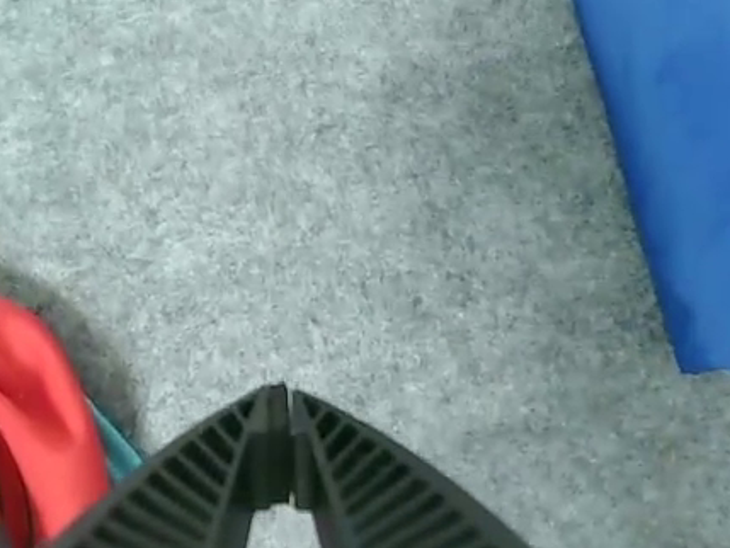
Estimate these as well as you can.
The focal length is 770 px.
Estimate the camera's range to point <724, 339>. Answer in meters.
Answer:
0.252
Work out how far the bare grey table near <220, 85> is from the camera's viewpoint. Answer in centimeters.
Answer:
28.9
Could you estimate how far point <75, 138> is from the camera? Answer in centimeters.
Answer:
29.1
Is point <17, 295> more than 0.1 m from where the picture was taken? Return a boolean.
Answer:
true
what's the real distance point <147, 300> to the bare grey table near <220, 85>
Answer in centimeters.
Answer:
8.5
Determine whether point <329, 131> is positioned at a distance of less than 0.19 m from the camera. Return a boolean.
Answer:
false
